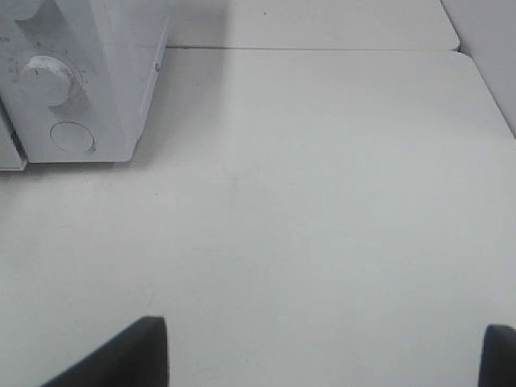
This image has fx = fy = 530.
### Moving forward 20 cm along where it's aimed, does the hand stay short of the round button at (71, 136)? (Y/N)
Y.

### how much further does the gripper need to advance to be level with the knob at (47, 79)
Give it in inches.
13.3 in.

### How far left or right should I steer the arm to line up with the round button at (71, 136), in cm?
22.3 cm left.

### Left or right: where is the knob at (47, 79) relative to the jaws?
Left.

